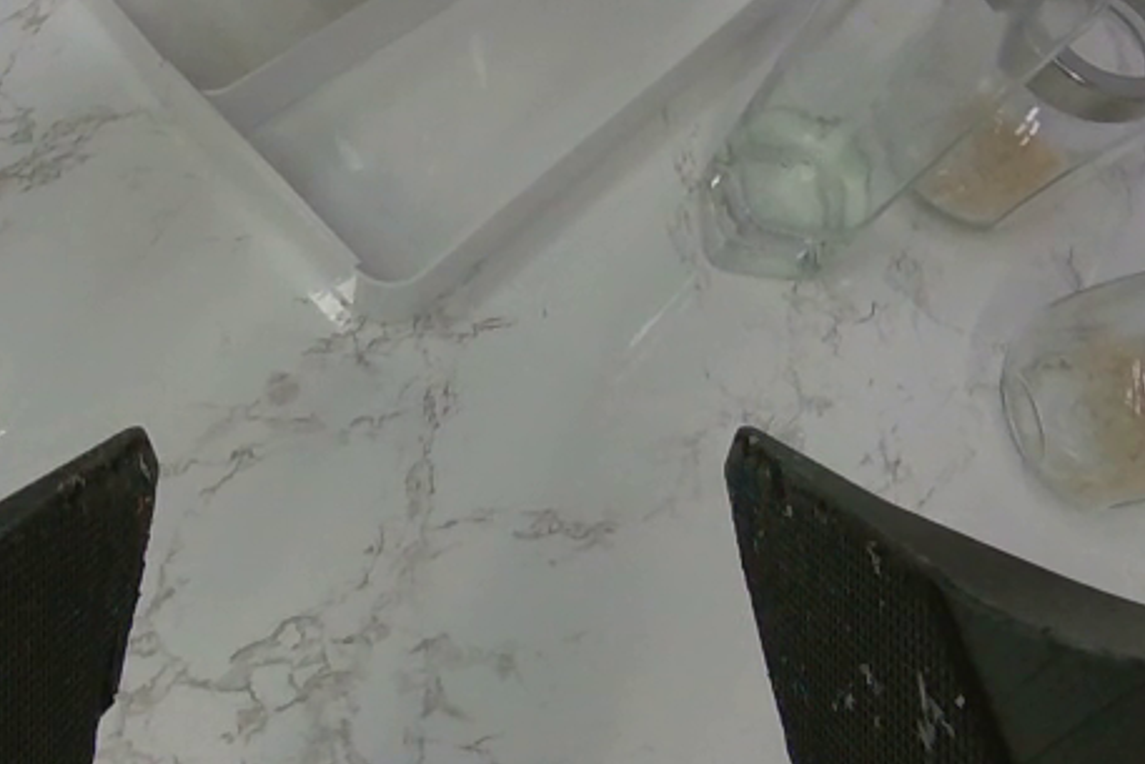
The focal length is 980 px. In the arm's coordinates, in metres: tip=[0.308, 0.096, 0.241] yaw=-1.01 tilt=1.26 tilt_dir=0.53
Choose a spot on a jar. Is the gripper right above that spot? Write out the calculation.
Jar: pixel (1131, 389)
Going straight down, the gripper lands at: (387, 608)
Offset right in the image ≈ 0.252 m
Offset up in the image ≈ 0.064 m
Image right, in the arm's axes = (cos(yaw), sin(yaw)) = (cos(-1.01), sin(-1.01)) = (0.532, -0.847)
Image up, in the arm's axes = (-sin(yaw), cos(yaw)) = (0.847, 0.532)
Move = offset right × image right + offset up × image up = 0.252 × (0.532, -0.847) + 0.064 × (0.847, 0.532) = (0.188, -0.179) m
Target = tip + move = (0.308, 0.096) + (0.188, -0.179) = (0.496, -0.083) m
Length of the move = √(0.188² + (-0.179)²) = 0.260 m
Lined up (within 0.02 m)? 0.260 ≥ 0.02, so no
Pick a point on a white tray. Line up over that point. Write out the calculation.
White tray: pixel (422, 81)
Going straight down, the gripper lands at: (387, 608)
Offset right in the image ≈ 0.011 m
Offset up in the image ≈ 0.227 m
Image right, in the arm's axes = (cos(yaw), sin(yaw)) = (cos(-1.01), sin(-1.01)) = (0.532, -0.847)
Image up, in the arm's axes = (-sin(yaw), cos(yaw)) = (0.847, 0.532)
Move = offset right × image right + offset up × image up = 0.011 × (0.532, -0.847) + 0.227 × (0.847, 0.532) = (0.198, 0.111) m
Target = tip + move = (0.308, 0.096) + (0.198, 0.111) = (0.506, 0.207) m
Length of the move = √(0.198² + 0.111²) = 0.227 m
Lined up before moving (within 0.02 m)? 0.227 ≥ 0.02, so no
